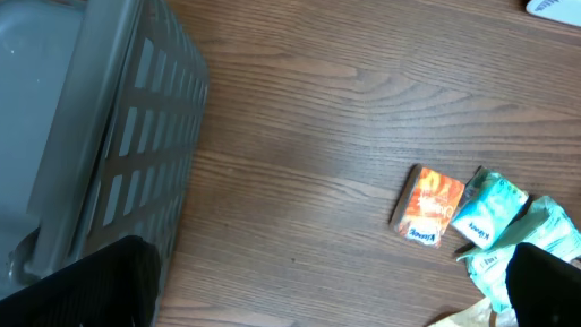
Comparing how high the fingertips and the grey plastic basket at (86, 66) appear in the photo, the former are lower.
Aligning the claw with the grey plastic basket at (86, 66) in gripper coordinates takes 7.6 cm left and 3.9 cm up.
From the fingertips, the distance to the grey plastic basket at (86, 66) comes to 9.5 cm.
